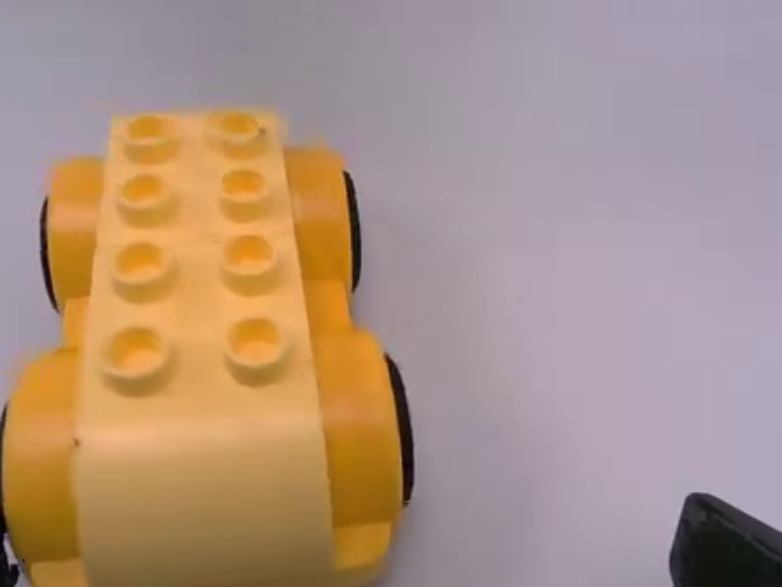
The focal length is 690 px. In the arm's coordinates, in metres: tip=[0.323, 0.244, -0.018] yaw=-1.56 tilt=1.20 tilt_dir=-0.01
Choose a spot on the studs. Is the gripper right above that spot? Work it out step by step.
Studs: pixel (255, 346)
Where the gripper would land: (340, 538)
Offset right in the picture ≈ -0.012 m
Offset up in the picture ≈ 0.020 m
Picture right, in the arm's axes = (cos(yaw), sin(yaw)) = (cos(-1.56), sin(-1.56)) = (0.011, -1.000)
Picture up, in the arm's axes = (-sin(yaw), cos(yaw)) = (1.000, 0.011)
Move = offset right × picture right + offset up × picture up = -0.012 × (0.011, -1.000) + 0.020 × (1.000, 0.011) = (0.020, 0.012) m
New position = tip + move = (0.323, 0.244) + (0.020, 0.012) = (0.343, 0.256) m
Length of the move = √(0.020² + 0.012²) = 0.023 m
Lined up (within 0.02 m)? 0.023 ≥ 0.02, so no
